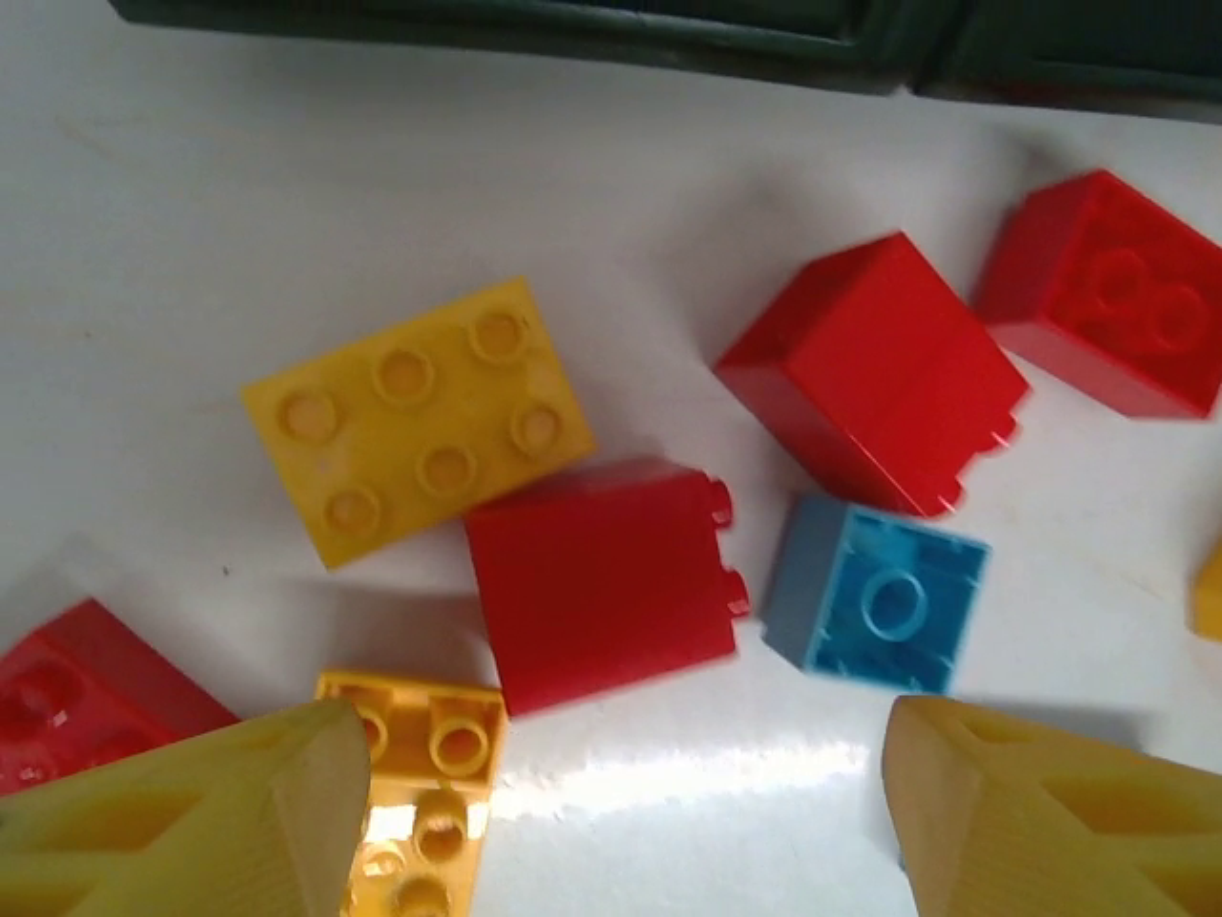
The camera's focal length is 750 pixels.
the blue brick at pixel (871, 597) est. width	3.7cm
est. length of the long yellow lego at pixel (443, 411)	4.7cm
the long yellow lego at pixel (443, 411) - width	3.1cm
direct distance the long yellow lego at pixel (443, 411)–the yellow brick at pixel (434, 736)	5.2cm
